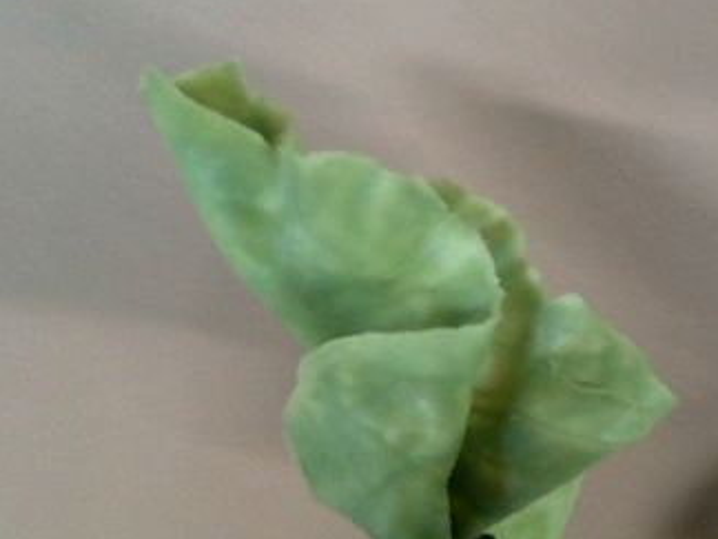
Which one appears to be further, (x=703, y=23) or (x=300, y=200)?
(x=703, y=23)

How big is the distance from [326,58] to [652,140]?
87 mm

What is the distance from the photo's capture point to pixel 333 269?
0.427 ft

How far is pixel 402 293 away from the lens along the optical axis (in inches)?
5.13

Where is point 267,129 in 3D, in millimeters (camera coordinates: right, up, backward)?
(-14, 22, -139)

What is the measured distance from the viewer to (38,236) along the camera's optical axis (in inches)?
10.57

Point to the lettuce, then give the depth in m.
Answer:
(417, 344), 0.125 m

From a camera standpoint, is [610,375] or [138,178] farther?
[138,178]

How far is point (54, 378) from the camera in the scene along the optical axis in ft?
0.948

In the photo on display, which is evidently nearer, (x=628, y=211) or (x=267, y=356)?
(x=628, y=211)

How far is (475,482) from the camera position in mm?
141

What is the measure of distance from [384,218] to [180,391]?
0.553ft

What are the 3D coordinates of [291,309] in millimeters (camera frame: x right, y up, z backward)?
(-10, -6, -135)

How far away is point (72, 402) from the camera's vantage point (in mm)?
292

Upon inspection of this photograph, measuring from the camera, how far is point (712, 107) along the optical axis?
0.207m

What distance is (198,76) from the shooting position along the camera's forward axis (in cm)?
14.0

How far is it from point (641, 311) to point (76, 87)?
0.166m

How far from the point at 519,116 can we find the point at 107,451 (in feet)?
0.576
